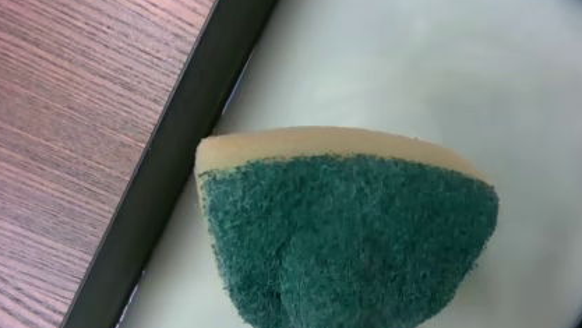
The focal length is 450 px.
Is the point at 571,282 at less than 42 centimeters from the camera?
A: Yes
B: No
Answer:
A
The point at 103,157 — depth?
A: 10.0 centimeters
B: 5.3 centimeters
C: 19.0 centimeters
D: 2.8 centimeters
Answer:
C
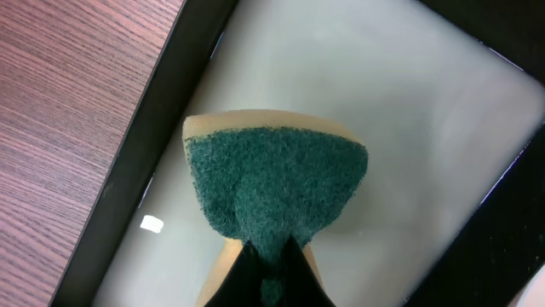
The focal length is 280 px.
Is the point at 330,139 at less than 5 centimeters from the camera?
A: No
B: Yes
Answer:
A
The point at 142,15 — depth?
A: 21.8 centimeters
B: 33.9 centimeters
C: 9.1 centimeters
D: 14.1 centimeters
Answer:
D
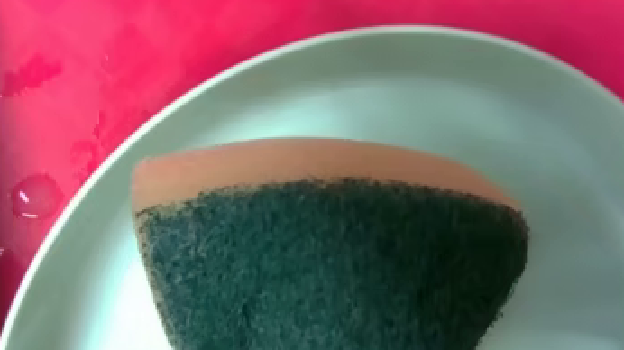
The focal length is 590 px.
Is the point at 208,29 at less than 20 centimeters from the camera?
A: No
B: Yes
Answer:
B
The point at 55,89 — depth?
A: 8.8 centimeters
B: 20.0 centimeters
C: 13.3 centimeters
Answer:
C
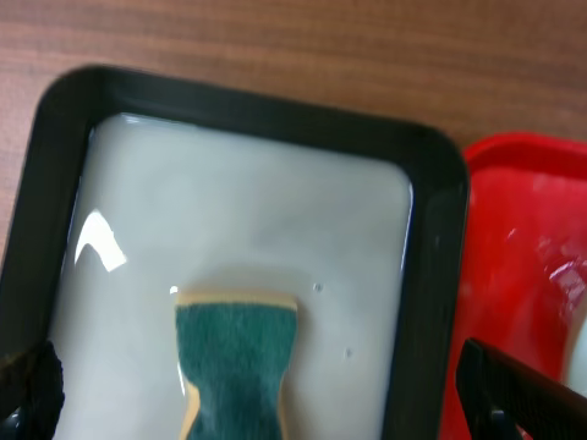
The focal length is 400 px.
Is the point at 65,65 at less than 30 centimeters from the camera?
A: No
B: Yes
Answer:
B
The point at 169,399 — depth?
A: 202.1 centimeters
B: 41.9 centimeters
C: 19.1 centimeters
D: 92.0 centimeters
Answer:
C
